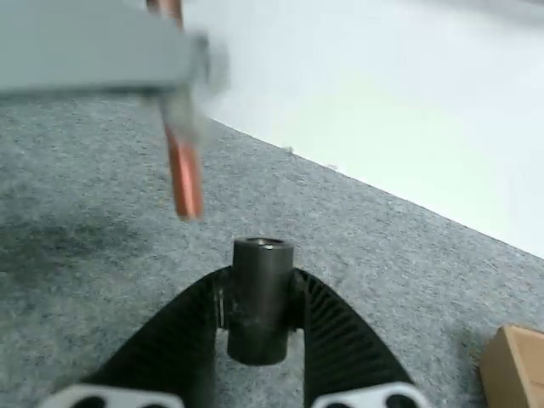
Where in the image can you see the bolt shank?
(183, 170)

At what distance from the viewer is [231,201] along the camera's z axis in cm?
37.6

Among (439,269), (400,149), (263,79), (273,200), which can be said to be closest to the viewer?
(439,269)

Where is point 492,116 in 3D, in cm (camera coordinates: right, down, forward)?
(21.0, -8.7, 38.3)

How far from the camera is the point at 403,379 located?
7.9 cm

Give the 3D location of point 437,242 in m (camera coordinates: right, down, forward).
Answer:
(0.159, 0.039, 0.393)

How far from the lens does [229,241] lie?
1.055 ft

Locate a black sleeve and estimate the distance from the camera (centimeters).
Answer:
(259,293), 10.8 centimeters

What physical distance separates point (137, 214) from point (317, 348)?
271 mm

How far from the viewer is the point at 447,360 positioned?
264mm

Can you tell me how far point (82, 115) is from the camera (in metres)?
0.47

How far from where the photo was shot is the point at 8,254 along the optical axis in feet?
0.86

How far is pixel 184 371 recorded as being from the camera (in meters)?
0.08

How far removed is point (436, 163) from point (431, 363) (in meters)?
0.24

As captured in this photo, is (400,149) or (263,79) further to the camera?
(263,79)

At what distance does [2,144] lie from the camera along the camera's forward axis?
37.8cm

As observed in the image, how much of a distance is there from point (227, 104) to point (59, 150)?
8.64 inches

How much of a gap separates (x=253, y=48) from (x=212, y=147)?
13.3cm
